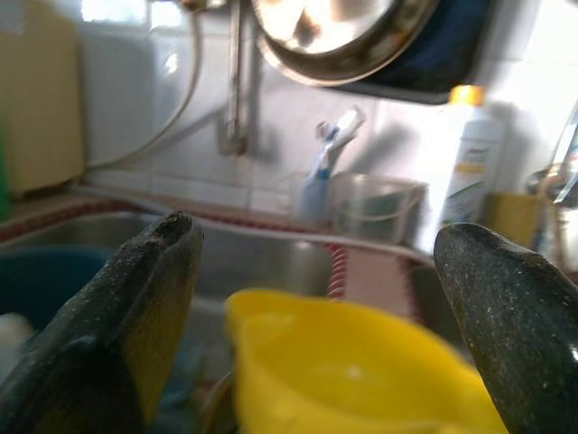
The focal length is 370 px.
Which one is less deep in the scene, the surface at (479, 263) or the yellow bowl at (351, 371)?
surface at (479, 263)
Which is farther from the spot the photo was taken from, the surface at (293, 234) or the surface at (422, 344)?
surface at (293, 234)
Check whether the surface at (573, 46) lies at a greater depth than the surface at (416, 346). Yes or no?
yes
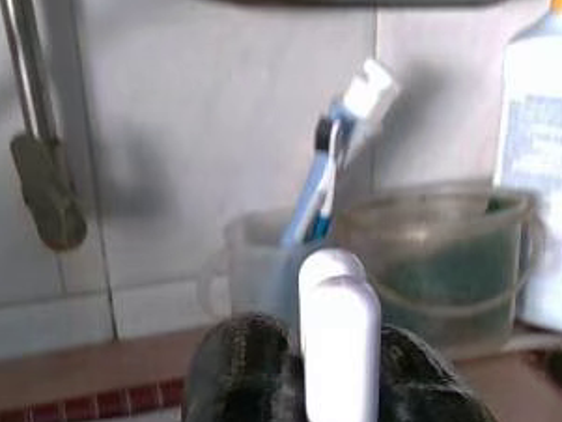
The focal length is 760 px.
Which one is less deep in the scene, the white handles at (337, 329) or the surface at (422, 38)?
white handles at (337, 329)
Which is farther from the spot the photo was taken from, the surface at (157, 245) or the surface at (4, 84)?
surface at (157, 245)
